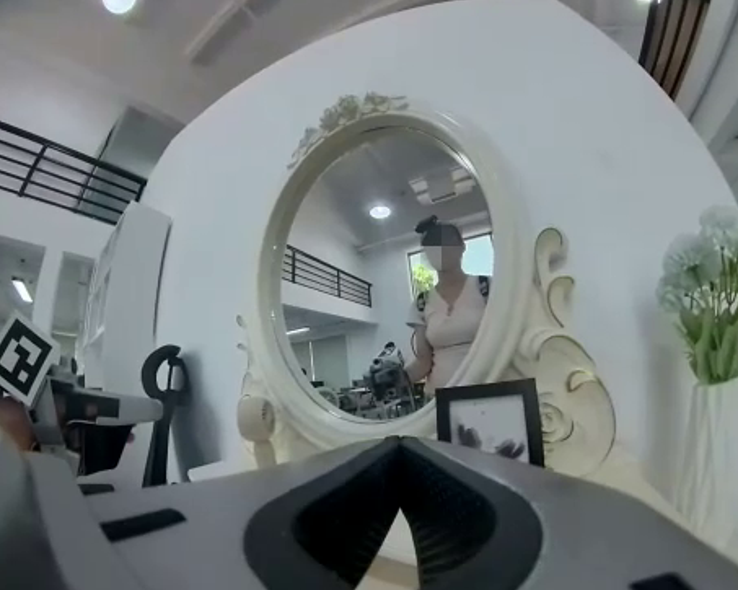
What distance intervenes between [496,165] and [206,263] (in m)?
0.913

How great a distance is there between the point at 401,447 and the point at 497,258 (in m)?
0.270

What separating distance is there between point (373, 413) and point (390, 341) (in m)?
0.117

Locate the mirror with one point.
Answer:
(380, 279)

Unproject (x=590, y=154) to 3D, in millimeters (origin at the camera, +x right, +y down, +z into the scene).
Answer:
(327, -229, 266)

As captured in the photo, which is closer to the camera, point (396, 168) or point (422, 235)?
point (422, 235)

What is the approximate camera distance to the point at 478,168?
1.057 ft

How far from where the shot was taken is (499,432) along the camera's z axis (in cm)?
21.4

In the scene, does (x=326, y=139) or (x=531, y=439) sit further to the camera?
(x=326, y=139)

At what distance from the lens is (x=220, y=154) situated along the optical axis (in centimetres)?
104.5

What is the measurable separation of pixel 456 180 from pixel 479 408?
348mm

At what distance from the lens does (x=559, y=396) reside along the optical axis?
215 mm

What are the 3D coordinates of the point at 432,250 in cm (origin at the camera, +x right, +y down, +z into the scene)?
(9.9, -7.2, 37.9)

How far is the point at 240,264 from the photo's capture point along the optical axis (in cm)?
66.2

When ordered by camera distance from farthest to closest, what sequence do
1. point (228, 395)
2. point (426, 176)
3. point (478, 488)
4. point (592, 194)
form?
point (228, 395)
point (426, 176)
point (592, 194)
point (478, 488)

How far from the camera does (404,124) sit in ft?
1.427

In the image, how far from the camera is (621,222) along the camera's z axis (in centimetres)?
23.0

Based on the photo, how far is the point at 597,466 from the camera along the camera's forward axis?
0.547 feet
